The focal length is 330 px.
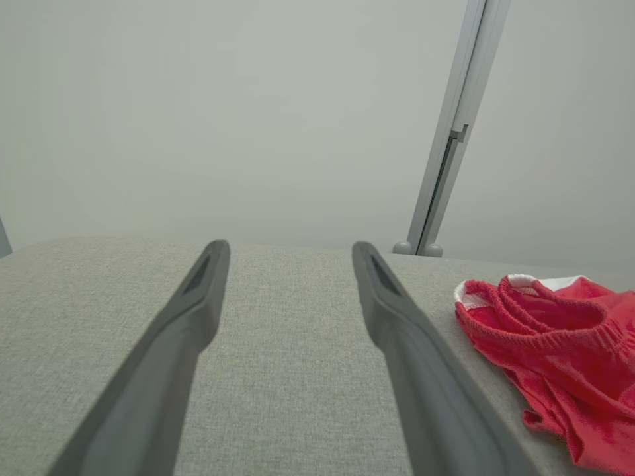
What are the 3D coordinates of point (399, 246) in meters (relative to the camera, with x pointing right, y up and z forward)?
(0.183, -0.019, 0.730)

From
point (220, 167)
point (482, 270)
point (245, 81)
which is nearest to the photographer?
point (482, 270)

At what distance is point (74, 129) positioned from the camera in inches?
23.59

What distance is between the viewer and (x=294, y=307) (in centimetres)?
29.9

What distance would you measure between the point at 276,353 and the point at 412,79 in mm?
533

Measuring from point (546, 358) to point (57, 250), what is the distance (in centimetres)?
48.8

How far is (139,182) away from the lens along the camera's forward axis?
0.653m

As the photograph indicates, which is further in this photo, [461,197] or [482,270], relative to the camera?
[461,197]

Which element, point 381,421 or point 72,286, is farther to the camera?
point 72,286

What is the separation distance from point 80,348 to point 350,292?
23.4 cm

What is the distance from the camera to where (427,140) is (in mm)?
624

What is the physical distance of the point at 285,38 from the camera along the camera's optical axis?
1.767 ft

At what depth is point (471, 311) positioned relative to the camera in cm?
27.4

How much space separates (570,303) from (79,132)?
2.590 ft

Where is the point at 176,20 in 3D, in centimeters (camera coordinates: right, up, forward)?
(-23.9, 37.0, 52.1)

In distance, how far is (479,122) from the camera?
60.9 cm

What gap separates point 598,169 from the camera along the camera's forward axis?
653 mm

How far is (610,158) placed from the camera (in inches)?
25.32

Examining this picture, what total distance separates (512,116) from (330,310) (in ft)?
1.806

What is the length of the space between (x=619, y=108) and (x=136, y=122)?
913mm

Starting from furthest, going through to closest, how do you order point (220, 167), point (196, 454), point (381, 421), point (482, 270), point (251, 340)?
point (220, 167) → point (482, 270) → point (251, 340) → point (381, 421) → point (196, 454)

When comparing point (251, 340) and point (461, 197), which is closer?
point (251, 340)

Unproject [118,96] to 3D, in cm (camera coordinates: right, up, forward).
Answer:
(-37.2, 26.5, 57.4)
